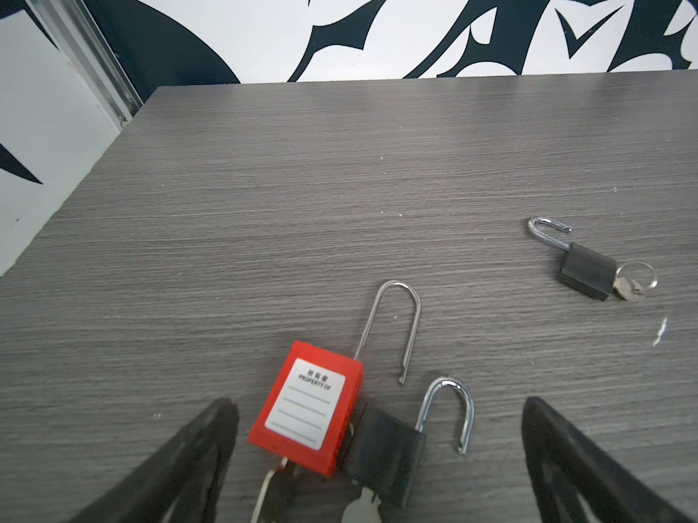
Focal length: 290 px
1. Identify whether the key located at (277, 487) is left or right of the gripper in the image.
left
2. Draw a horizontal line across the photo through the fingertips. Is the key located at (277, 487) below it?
yes
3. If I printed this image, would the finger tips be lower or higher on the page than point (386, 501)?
higher
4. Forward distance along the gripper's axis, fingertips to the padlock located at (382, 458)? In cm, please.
about 1.7 centimeters
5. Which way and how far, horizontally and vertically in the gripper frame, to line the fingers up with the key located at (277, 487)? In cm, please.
4.0 centimeters left and 5.0 centimeters down
